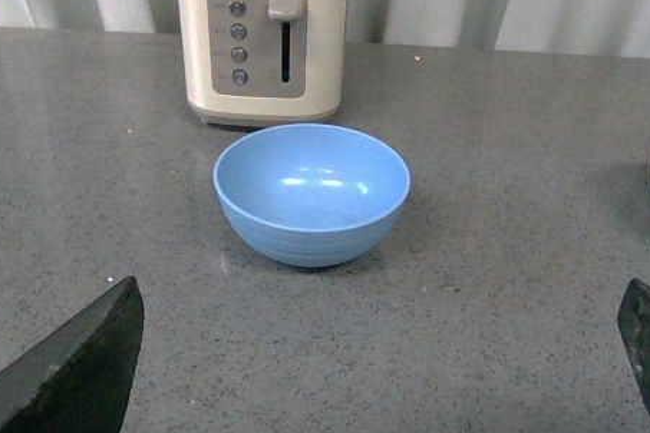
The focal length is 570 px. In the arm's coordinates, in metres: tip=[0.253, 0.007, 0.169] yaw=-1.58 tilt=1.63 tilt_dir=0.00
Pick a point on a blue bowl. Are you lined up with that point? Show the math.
Blue bowl: at (310, 192)
Going straight down, the gripper lands: below the picture
Gap right in the picture ~ -0.014 m
Gap up in the picture ~ 0.317 m
Picture right, in the arm's axes = (cos(yaw), sin(yaw)) = (cos(-1.58), sin(-1.58)) = (-0.009, -1.000)
Picture up, in the arm's axes = (-sin(yaw), cos(yaw)) = (1.000, -0.009)
Move = gap right * picture right + gap up * picture up = -0.014 * (-0.009, -1.000) + 0.317 * (1.000, -0.009) = (0.317, 0.011) m
Target = tip + move = (0.253, 0.007) + (0.317, 0.011) = (0.570, 0.018) m
Length of the move = sqrt(0.317**2 + 0.011**2) = 0.317 m
Lined up (within 0.02 m)? 0.317 >= 0.02, so no
